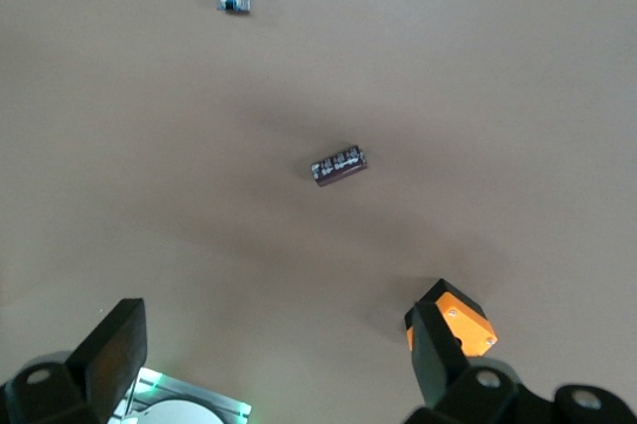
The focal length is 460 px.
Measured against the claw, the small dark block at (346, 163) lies right.
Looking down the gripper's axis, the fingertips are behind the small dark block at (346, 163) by 367mm.
